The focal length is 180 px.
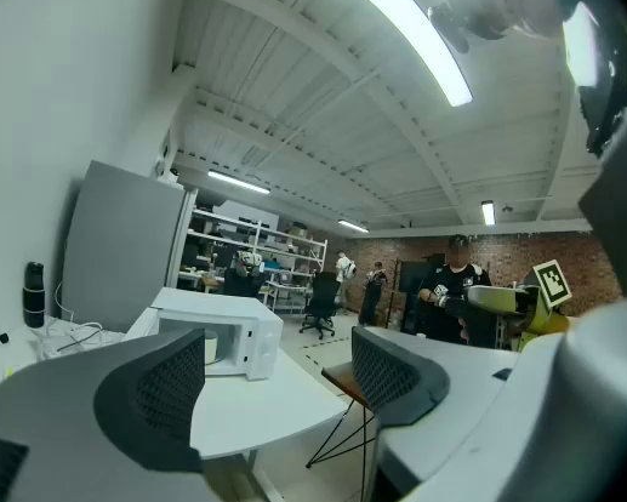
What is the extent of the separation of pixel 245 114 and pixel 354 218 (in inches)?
164.74

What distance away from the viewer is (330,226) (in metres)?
5.550

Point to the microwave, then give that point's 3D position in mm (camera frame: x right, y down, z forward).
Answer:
(243, 335), at (-245, 309, 601)

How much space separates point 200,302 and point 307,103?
7.037ft

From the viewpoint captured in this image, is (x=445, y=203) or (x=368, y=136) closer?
(x=368, y=136)

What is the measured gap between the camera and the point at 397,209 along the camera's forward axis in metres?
4.320

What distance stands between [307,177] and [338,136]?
1.340m

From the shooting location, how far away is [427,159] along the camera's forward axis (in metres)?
2.066

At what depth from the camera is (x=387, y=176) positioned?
2984 millimetres

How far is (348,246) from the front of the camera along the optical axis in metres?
6.205

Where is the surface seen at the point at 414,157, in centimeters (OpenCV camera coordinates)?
(147.5, -130.5, 233.0)

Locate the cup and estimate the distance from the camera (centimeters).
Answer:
(210, 344), 54.6 centimeters

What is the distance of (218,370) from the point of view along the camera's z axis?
0.546 m

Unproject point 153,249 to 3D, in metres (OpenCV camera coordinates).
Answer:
(-0.743, 0.002, 0.665)

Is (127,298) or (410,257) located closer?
(127,298)

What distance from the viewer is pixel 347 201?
4.379 metres

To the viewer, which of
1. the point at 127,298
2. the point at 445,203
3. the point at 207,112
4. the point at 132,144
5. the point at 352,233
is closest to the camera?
the point at 127,298

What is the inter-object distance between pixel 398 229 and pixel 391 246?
527 millimetres

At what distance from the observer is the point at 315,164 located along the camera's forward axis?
9.200ft
